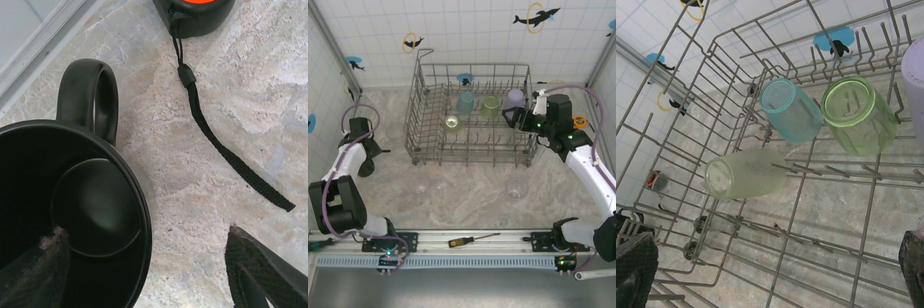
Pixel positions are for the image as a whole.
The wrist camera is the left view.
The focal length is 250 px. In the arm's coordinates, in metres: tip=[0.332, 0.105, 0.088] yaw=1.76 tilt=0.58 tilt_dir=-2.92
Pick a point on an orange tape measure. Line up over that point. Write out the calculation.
Orange tape measure: at (193, 13)
Where the gripper would land: (147, 241)
Error right in the picture ≈ 0.031 m
Error up in the picture ≈ 0.129 m
Picture right, in the arm's axes = (cos(yaw), sin(yaw)) = (cos(1.76), sin(1.76)) = (-0.188, 0.982)
Picture up, in the arm's axes = (-sin(yaw), cos(yaw)) = (-0.982, -0.188)
Move = error right × picture right + error up × picture up = 0.031 × (-0.188, 0.982) + 0.129 × (-0.982, -0.188) = (-0.133, 0.006) m
Goal = tip + move = (0.332, 0.105) + (-0.133, 0.006) = (0.199, 0.111) m
Length of the move = √((-0.133)² + 0.006²) = 0.133 m
Lined up to begin with (within 0.02 m)? 0.133 ≥ 0.02, so no
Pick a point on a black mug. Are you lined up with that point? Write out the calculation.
Black mug: at (36, 212)
Where the gripper would land: (147, 241)
Error right in the picture ≈ -0.070 m
Error up in the picture ≈ 0.004 m
Picture right, in the arm's axes = (cos(yaw), sin(yaw)) = (cos(1.76), sin(1.76)) = (-0.188, 0.982)
Picture up, in the arm's axes = (-sin(yaw), cos(yaw)) = (-0.982, -0.188)
Move = error right × picture right + error up × picture up = -0.070 × (-0.188, 0.982) + 0.004 × (-0.982, -0.188) = (0.009, -0.069) m
Goal = tip + move = (0.332, 0.105) + (0.009, -0.069) = (0.341, 0.036) m
Length of the move = √(0.009² + (-0.069)²) = 0.070 m
Lined up (within 0.02 m)? 0.070 ≥ 0.02, so no
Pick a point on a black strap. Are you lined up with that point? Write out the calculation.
Black strap: at (228, 154)
Where the gripper would land: (147, 241)
Error right in the picture ≈ 0.056 m
Error up in the picture ≈ 0.040 m
Picture right, in the arm's axes = (cos(yaw), sin(yaw)) = (cos(1.76), sin(1.76)) = (-0.188, 0.982)
Picture up, in the arm's axes = (-sin(yaw), cos(yaw)) = (-0.982, -0.188)
Move = error right × picture right + error up × picture up = 0.056 × (-0.188, 0.982) + 0.040 × (-0.982, -0.188) = (-0.050, 0.047) m
Goal = tip + move = (0.332, 0.105) + (-0.050, 0.047) = (0.282, 0.152) m
Length of the move = √((-0.050)² + 0.047²) = 0.069 m
Lined up (within 0.02 m)? 0.069 ≥ 0.02, so no
